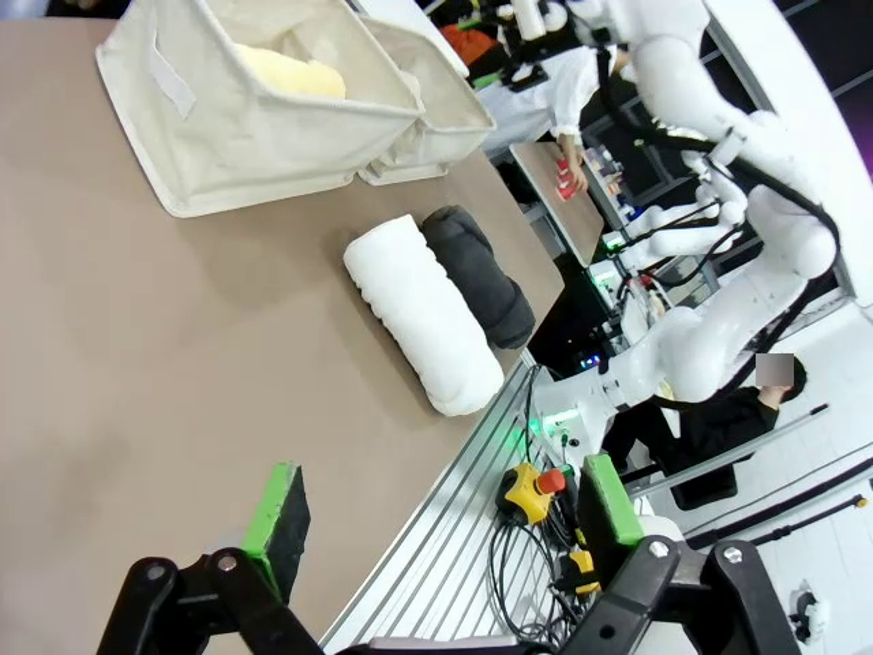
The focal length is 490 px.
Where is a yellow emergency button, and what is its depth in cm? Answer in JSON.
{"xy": [525, 489], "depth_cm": 77.6}
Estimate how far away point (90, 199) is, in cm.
29.7
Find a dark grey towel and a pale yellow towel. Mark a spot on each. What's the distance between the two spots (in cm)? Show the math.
Dark grey towel: at (478, 273), depth ≈ 63.3 cm
Pale yellow towel: at (287, 70), depth ≈ 44.7 cm
Offset in the image plane ≈ 28.7 cm
Depth offset = 63.3 - 44.7 = 18.6 cm
Straight-line distance = √(offset in the image plane² + depth offset²) = √(28.7² + 18.6²) = 34.2 cm
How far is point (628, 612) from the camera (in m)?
0.078
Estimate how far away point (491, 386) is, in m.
0.498
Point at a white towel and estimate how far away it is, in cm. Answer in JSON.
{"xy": [422, 319], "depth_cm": 48.3}
